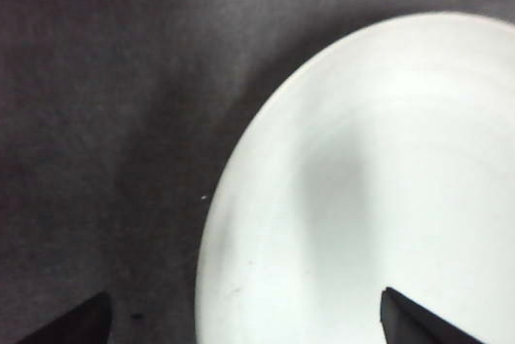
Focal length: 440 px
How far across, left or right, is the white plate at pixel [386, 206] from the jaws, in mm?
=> 55mm to the right
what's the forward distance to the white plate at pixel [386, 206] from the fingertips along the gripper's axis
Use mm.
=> 59mm
